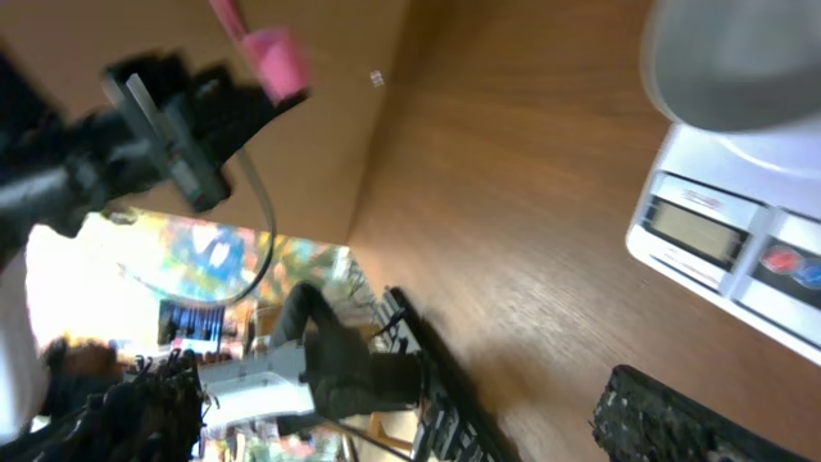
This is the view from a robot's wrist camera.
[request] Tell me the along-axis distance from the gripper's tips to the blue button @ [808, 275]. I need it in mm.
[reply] 103 mm
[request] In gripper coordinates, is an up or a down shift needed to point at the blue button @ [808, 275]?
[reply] down
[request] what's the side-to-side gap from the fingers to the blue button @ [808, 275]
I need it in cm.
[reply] 19.4 cm right
